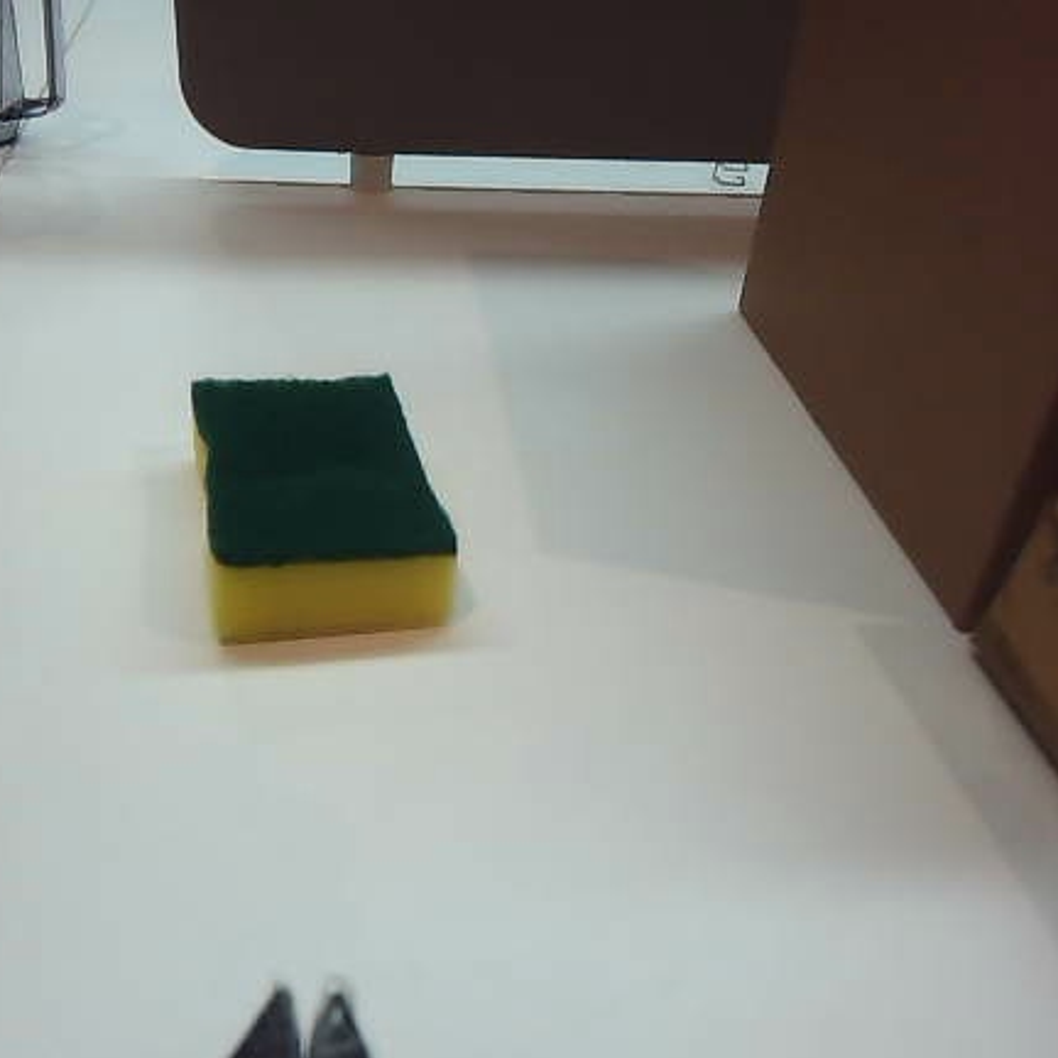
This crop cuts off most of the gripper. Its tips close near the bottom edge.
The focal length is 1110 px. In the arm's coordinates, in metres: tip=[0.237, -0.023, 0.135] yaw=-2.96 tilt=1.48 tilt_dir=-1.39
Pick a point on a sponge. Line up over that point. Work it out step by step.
Sponge: pixel (331, 537)
Spot straight below the gripper: below the image
Offset right in the image ≈ -0.015 m
Offset up in the image ≈ 0.208 m
Image right, in the arm's axes = (cos(yaw), sin(yaw)) = (cos(-2.96), sin(-2.96)) = (-0.984, -0.181)
Image up, in the arm's axes = (-sin(yaw), cos(yaw)) = (0.181, -0.984)
Move = offset right · image right + offset up · image up = -0.015 · (-0.984, -0.181) + 0.208 · (0.181, -0.984) = (0.052, -0.202) m
Goal = tip + move = (0.237, -0.023) + (0.052, -0.202) = (0.289, -0.225) m
Distance to move = √(0.052² + (-0.202)²) = 0.209 m
Lined up to begin with (within 0.02 m)? 0.209 ≥ 0.02, so no
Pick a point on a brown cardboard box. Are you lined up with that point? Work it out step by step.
Brown cardboard box: pixel (963, 300)
Spot straight below the gripper: below the image
Offset right in the image ≈ 0.172 m
Offset up in the image ≈ 0.271 m
Image right, in the arm's axes = (cos(yaw), sin(yaw)) = (cos(-2.96), sin(-2.96)) = (-0.984, -0.181)
Image up, in the arm's axes = (-sin(yaw), cos(yaw)) = (0.181, -0.984)
Move = offset right · image right + offset up · image up = 0.172 · (-0.984, -0.181) + 0.271 · (0.181, -0.984) = (-0.120, -0.298) m
Goal = tip + move = (0.237, -0.023) + (-0.120, -0.298) = (0.117, -0.321) m
Distance to move = √((-0.120)² + (-0.298)²) = 0.321 m
Lined up (within 0.02 m)? 0.321 ≥ 0.02, so no
